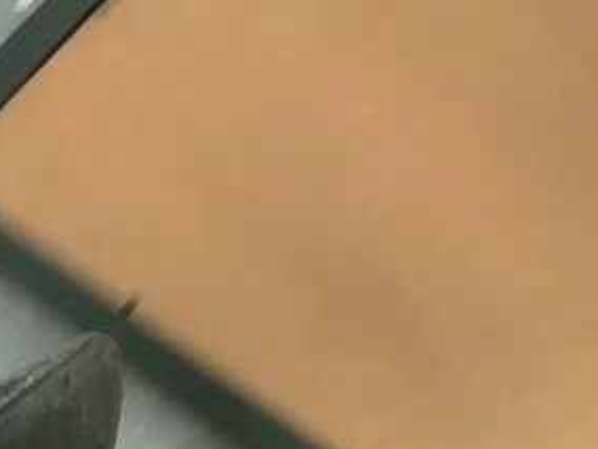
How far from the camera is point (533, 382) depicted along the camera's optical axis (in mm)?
369

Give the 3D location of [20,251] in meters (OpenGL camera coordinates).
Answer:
(-0.111, -0.011, -0.379)

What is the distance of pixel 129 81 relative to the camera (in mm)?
409

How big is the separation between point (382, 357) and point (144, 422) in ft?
0.33

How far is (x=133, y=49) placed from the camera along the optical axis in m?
0.41

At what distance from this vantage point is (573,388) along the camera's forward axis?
36.9cm

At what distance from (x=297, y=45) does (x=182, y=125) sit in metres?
0.07

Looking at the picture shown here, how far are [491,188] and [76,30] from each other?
7.75 inches

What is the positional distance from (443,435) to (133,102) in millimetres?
193

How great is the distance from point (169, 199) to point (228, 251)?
1.34 inches

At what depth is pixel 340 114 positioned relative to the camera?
407 mm

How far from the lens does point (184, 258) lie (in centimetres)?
38.1

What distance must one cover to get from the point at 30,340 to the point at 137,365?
52 millimetres

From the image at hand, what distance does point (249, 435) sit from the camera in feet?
1.17

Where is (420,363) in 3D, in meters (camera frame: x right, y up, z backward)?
(0.050, -0.057, -0.369)

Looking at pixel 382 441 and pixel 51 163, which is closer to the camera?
pixel 382 441

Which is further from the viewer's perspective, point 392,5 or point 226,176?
point 392,5

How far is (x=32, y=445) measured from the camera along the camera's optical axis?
0.12 metres

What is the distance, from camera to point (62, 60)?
41.1cm

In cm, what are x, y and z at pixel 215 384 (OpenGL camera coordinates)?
(-3.2, -6.3, -36.4)

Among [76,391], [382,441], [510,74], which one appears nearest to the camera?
[76,391]

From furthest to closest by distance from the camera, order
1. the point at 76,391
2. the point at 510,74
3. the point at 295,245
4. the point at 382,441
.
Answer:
the point at 510,74, the point at 295,245, the point at 382,441, the point at 76,391

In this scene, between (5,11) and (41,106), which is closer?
(41,106)
